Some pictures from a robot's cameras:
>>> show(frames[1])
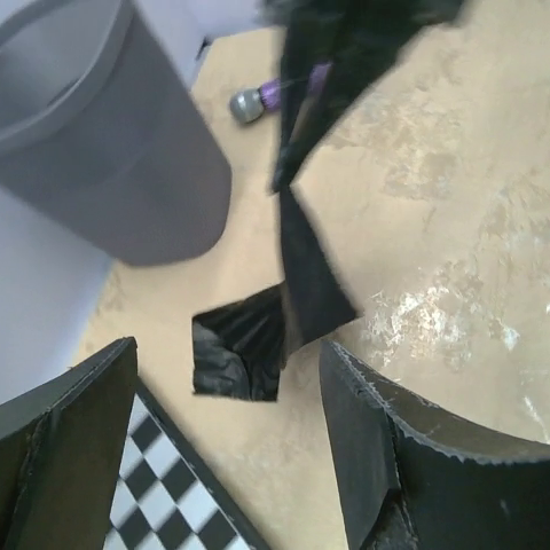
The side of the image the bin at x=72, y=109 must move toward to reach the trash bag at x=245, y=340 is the right.
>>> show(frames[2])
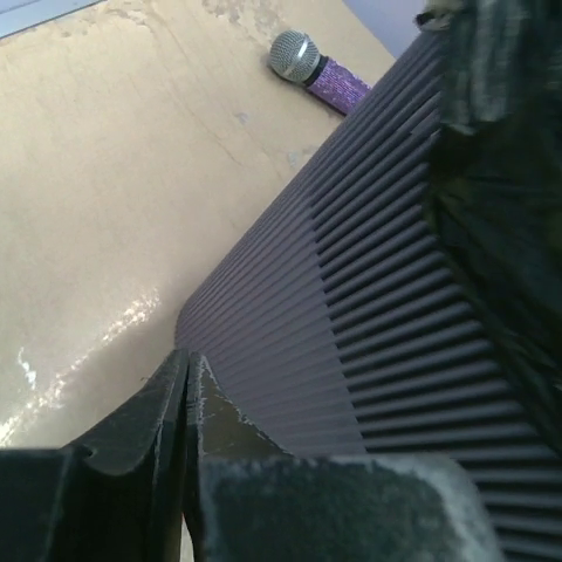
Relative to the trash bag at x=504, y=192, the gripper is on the left.
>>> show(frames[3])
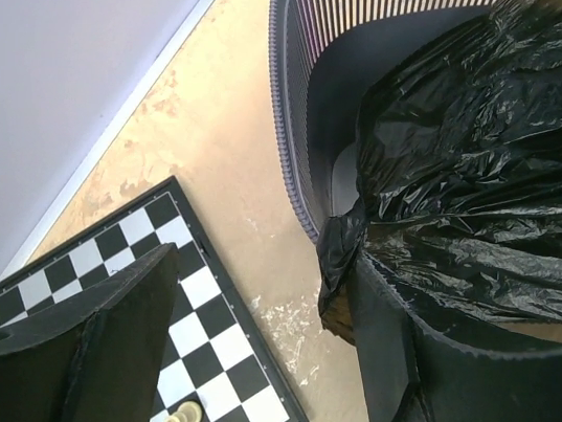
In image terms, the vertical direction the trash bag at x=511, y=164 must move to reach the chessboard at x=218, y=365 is down.
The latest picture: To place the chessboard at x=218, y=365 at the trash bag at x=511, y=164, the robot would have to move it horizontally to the right in the image.
